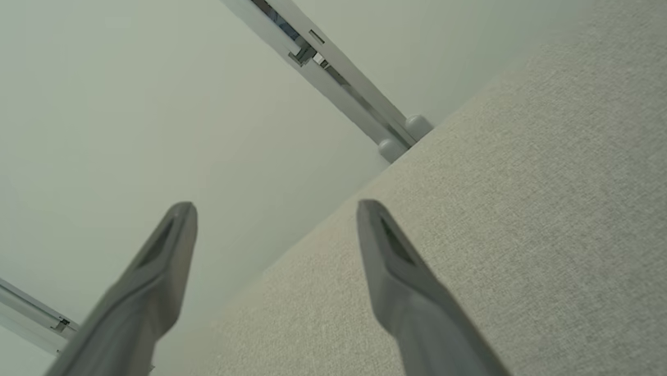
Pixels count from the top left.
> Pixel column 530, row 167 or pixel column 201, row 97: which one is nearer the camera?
Pixel column 530, row 167
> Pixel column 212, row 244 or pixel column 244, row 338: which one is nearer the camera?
Pixel column 244, row 338
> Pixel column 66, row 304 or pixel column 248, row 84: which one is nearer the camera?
Pixel column 248, row 84
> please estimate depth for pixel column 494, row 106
~0.416 m
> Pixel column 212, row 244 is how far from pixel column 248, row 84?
~0.407 m
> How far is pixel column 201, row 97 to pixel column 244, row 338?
~0.513 m
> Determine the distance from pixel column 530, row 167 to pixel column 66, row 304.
~1.196 m
